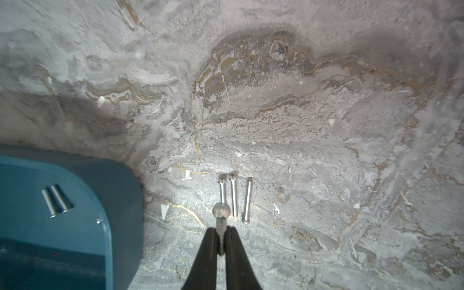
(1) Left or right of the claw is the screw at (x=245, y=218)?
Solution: Right, no doubt.
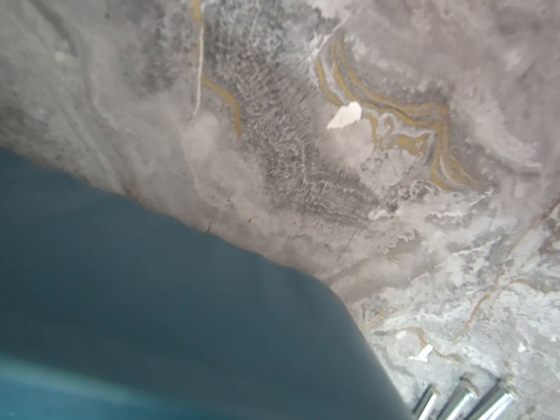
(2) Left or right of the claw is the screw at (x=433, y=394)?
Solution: Right, no doubt.
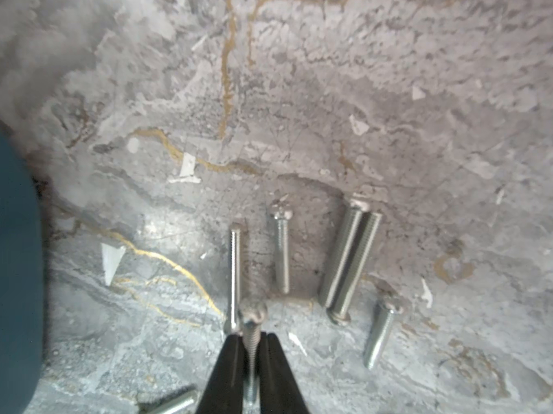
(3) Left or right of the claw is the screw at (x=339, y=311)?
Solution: Right, no doubt.
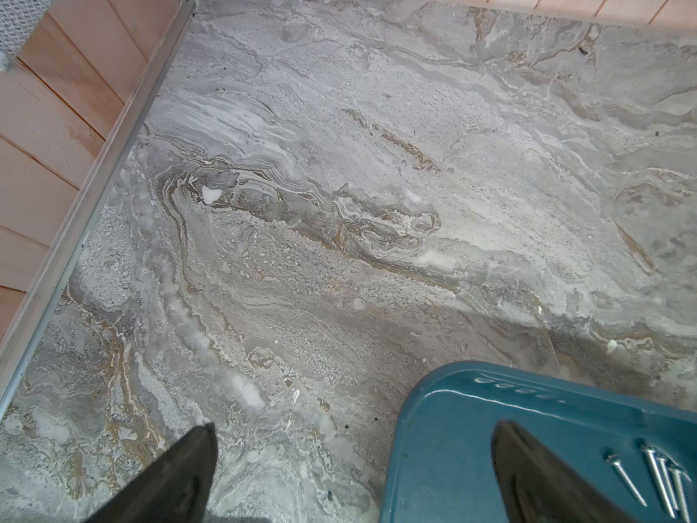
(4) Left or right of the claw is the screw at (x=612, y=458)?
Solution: Right, no doubt.
